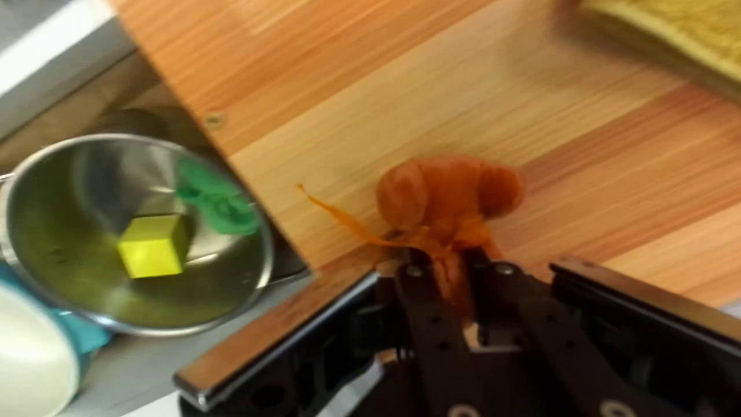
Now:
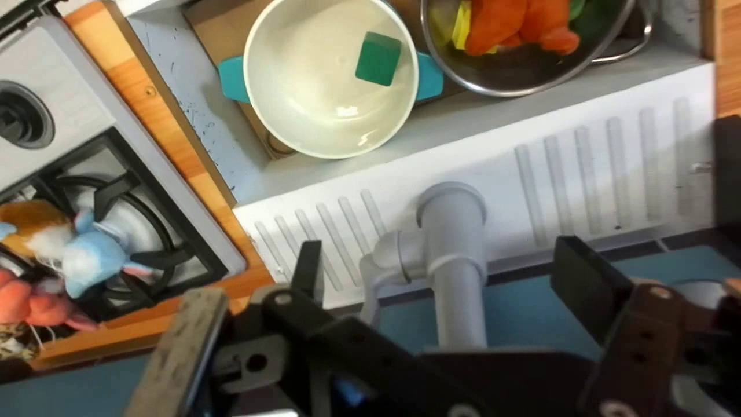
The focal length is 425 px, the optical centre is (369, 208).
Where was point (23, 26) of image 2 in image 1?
out of view
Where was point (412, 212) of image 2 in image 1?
out of view
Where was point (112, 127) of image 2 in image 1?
out of view
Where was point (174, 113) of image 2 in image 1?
out of view
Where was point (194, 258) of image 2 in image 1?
out of view
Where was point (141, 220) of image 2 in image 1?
out of view
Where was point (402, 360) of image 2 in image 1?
on the gripper
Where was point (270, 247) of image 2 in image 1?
out of view
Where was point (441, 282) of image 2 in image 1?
out of view
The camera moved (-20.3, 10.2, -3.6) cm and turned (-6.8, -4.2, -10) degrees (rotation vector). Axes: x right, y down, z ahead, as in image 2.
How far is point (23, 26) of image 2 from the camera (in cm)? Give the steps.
Match in image 1: out of view, so can't triangulate
Depth by eye ~ 27.1 cm
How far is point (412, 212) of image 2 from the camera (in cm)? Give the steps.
Match in image 1: out of view, so can't triangulate
Depth by eye ~ 31.3 cm
